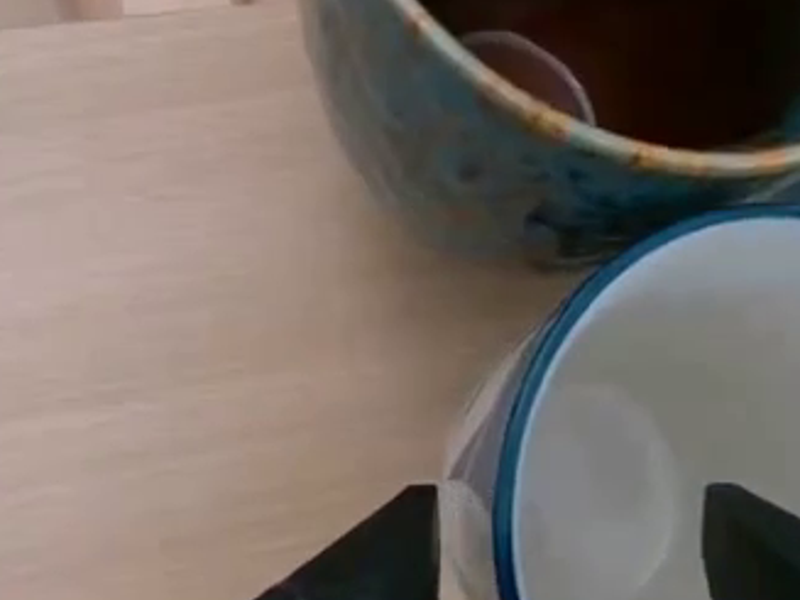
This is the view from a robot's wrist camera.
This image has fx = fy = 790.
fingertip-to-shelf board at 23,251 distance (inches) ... 6.1
